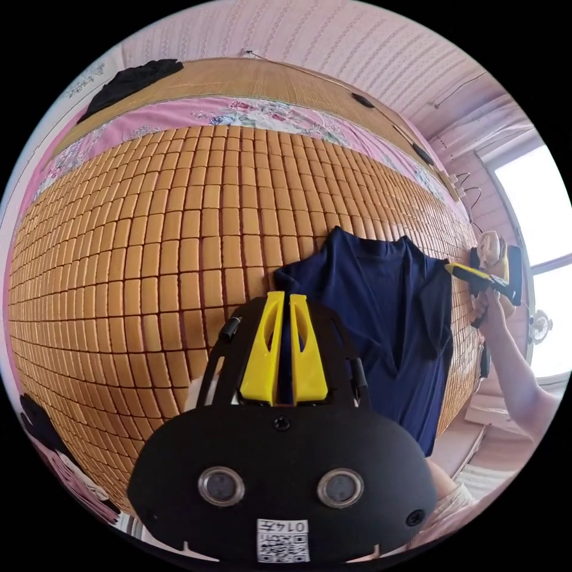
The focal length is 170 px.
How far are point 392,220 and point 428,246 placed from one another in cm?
13.0

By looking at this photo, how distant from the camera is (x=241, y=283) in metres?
0.16

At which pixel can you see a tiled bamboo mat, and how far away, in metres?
[149, 250], 0.134 metres

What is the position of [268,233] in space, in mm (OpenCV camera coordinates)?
(-22, -65, 179)

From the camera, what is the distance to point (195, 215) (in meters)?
0.15

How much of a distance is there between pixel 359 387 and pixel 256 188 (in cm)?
22.3

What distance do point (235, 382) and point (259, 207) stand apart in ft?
0.60

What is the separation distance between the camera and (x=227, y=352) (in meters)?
0.07

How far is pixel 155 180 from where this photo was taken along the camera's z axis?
14.2 centimetres

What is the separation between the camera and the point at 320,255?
0.629 feet

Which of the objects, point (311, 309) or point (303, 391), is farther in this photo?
point (311, 309)

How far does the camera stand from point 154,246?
0.14 meters

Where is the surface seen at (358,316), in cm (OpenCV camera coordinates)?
(8.9, 3.0, 20.0)

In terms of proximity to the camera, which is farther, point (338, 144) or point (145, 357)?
point (338, 144)

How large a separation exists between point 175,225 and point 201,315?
0.10 metres

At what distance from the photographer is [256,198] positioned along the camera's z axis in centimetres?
18.2

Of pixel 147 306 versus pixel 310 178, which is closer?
pixel 147 306

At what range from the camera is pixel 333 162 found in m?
0.24

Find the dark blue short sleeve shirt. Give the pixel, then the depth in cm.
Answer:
(386, 322), 21.8 cm
